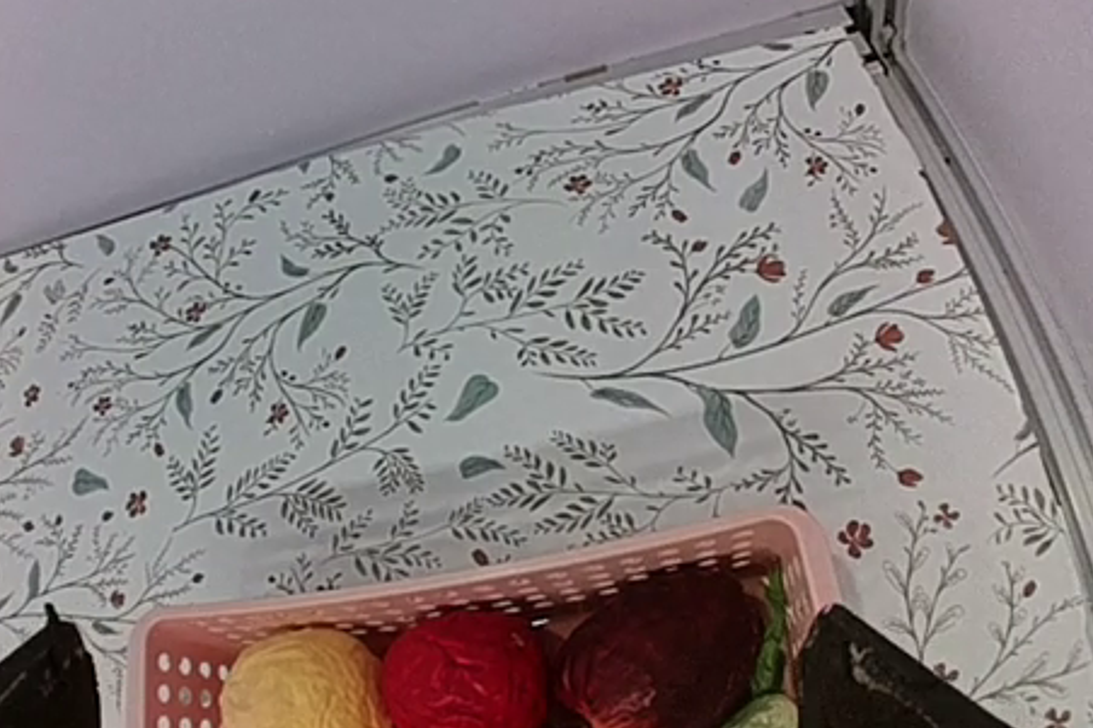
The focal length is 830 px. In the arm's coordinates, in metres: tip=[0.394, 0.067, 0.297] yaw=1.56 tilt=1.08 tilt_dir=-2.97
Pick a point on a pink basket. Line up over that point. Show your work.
Pink basket: at (184, 651)
Spot straight below the gripper: (636, 717)
Error right in the image ≈ -0.201 m
Error up in the image ≈ 0.034 m
Image right, in the arm's axes = (cos(yaw), sin(yaw)) = (cos(1.56), sin(1.56)) = (0.011, 1.000)
Image up, in the arm's axes = (-sin(yaw), cos(yaw)) = (-1.000, 0.011)
Move = error right × image right + error up × image up = -0.201 × (0.011, 1.000) + 0.034 × (-1.000, 0.011) = (-0.036, -0.201) m
Target = tip + move = (0.394, 0.067) + (-0.036, -0.201) = (0.358, -0.134) m
Distance to move = √((-0.036)² + (-0.201)²) = 0.204 m
Lined up before moving (within 0.02 m)? 0.204 ≥ 0.02, so no
